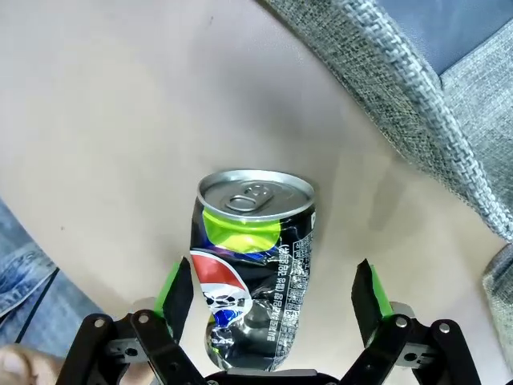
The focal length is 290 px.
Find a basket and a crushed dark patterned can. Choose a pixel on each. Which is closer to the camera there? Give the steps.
Basket: pixel (417, 96), depth ≈ 5.3 cm
Crushed dark patterned can: pixel (255, 257), depth ≈ 11.2 cm
Compare the depths: 5.3 < 11.2
Closer to the camera: basket
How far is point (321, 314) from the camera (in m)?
0.180
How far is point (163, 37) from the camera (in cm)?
12.4
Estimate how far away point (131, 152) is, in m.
0.151
